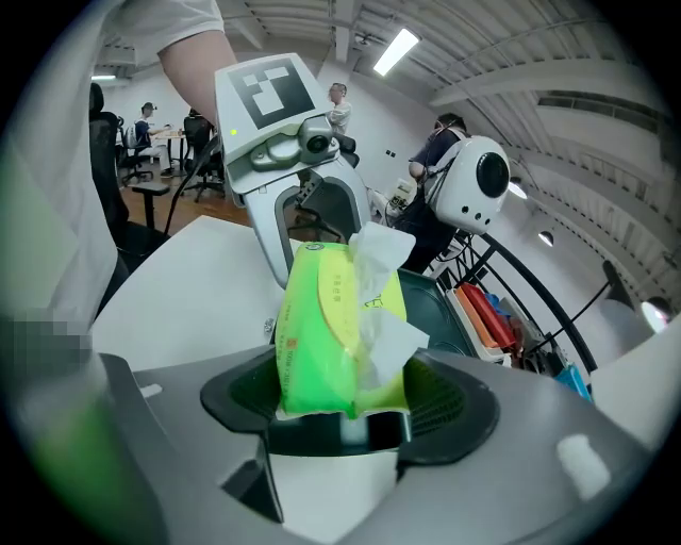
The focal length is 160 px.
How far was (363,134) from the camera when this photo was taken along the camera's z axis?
268.2 centimetres

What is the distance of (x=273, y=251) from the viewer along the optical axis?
0.131 m

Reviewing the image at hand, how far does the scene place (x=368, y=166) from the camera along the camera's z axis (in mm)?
3041

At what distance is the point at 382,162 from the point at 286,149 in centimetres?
371.3

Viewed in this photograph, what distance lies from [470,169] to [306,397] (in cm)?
78.5

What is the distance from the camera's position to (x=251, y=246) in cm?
31.0

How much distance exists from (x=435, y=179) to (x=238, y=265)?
0.775m

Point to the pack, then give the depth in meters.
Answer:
(330, 330), 0.074 meters

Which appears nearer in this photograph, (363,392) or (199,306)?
(363,392)

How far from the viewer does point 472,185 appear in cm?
48.5

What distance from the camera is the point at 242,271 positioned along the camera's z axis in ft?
0.835

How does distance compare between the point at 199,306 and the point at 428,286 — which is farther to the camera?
the point at 428,286

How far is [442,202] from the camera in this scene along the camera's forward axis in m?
0.569

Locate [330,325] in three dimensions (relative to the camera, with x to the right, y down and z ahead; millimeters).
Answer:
(-6, 27, 75)

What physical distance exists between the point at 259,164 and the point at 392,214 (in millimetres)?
1058

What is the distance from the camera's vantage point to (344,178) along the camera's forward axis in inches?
6.06

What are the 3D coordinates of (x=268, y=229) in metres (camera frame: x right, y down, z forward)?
(-0.062, -0.034, 0.127)

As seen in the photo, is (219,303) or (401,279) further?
(401,279)
